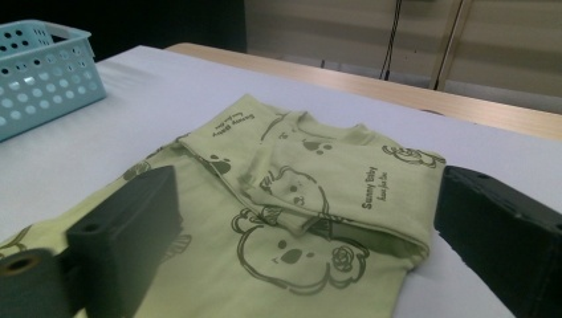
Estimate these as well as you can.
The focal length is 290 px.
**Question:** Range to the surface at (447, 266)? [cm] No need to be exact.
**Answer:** 18 centimeters

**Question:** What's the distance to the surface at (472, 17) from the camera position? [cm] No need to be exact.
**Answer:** 112 centimeters

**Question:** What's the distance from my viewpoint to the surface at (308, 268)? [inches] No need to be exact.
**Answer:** 7 inches

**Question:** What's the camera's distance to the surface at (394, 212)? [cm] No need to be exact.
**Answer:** 19 centimeters

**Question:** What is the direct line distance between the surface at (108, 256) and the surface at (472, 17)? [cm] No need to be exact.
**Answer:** 144 centimeters

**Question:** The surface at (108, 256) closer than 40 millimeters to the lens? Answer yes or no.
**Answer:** no

